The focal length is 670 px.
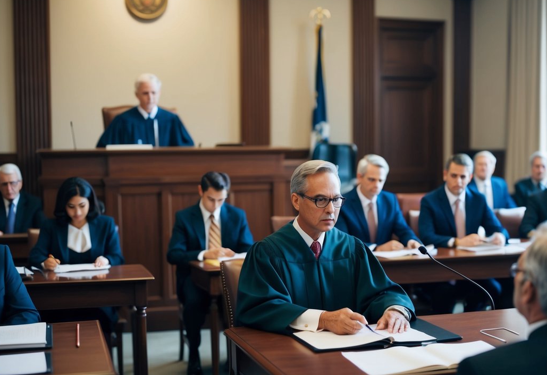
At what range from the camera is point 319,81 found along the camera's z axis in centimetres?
851

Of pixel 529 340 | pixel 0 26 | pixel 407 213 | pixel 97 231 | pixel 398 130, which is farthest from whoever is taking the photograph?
pixel 398 130

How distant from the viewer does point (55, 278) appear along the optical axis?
371cm

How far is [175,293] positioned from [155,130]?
1791mm

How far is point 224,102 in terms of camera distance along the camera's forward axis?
8408 millimetres

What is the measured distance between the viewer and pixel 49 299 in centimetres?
362

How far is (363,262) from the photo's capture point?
2693 millimetres

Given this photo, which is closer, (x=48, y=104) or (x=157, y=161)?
(x=157, y=161)

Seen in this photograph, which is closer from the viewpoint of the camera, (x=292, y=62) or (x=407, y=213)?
(x=407, y=213)

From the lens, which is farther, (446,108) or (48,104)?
(446,108)

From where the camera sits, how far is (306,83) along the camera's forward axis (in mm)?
8675

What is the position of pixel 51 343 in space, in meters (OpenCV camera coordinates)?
(-0.74, 0.52, 2.26)

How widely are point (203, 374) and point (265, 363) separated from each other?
2.69 m

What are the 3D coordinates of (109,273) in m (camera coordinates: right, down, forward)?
(-0.93, 0.49, 3.84)

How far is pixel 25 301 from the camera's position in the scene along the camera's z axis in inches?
110

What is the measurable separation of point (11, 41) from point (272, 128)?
10.5ft

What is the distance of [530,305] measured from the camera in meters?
1.67

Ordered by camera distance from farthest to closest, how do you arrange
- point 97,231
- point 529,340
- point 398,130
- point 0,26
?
point 398,130, point 0,26, point 97,231, point 529,340

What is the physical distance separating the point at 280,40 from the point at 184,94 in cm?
142

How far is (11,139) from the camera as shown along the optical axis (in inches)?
308

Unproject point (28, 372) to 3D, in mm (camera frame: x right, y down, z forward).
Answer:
(-707, 533, 1950)

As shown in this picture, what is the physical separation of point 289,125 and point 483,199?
382 centimetres

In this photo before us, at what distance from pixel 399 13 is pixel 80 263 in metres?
6.14
